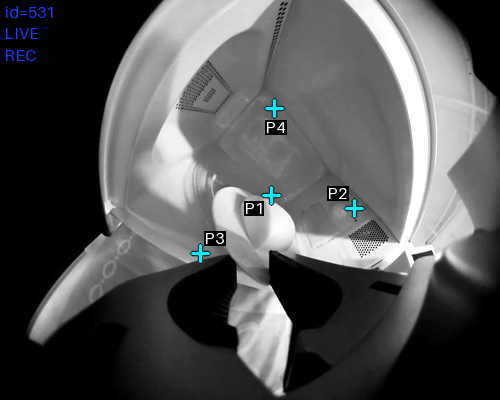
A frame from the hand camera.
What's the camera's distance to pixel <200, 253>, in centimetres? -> 10.7
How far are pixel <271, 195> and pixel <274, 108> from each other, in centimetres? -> 22.3
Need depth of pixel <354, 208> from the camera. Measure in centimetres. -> 19.0
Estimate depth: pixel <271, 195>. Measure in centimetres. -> 33.1
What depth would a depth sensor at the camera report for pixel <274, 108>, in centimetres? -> 22.6
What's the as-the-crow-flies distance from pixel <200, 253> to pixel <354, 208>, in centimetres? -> 27.3
